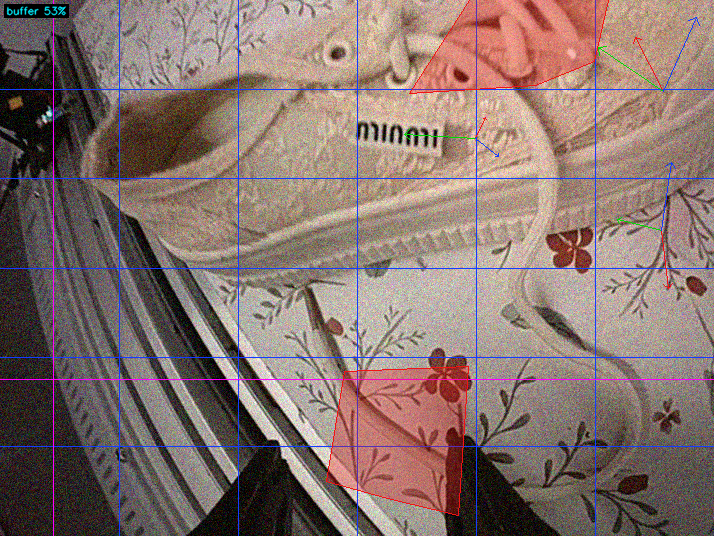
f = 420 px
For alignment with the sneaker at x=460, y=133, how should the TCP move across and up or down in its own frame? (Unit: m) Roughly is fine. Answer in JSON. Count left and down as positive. {"left_m": -0.02, "down_m": -0.07}
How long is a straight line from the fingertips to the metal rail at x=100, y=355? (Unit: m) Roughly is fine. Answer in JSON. {"estimate_m": 0.22}
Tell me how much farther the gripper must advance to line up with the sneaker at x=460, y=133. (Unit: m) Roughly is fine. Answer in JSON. {"estimate_m": 0.05}
